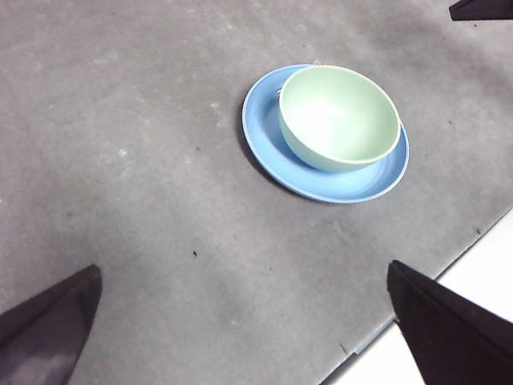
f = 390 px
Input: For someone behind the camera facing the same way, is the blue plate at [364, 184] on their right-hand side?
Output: yes
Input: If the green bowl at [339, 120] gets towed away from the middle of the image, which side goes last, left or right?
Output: left
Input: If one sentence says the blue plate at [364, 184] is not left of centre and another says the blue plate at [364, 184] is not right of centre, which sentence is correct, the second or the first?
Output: the first
